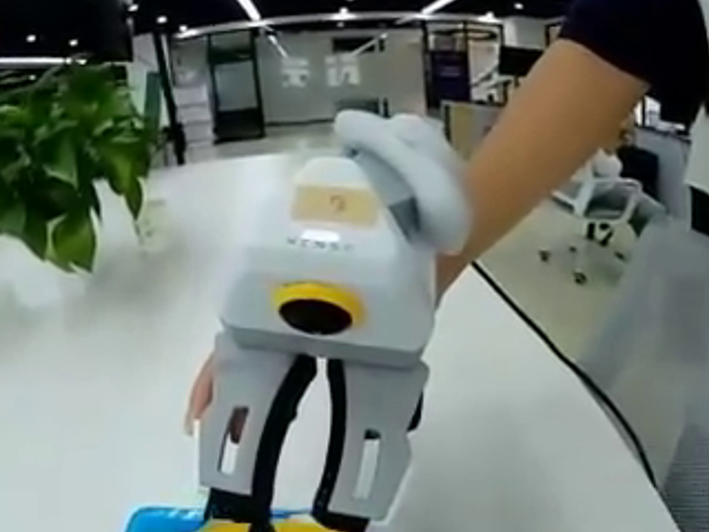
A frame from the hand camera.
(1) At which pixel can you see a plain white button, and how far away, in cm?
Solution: This image doesn't seem to have a plain white button in it.
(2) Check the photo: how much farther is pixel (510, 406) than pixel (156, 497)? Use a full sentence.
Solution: The front-to-back separation from pixel (156, 497) back to pixel (510, 406) is 9.7 centimeters.
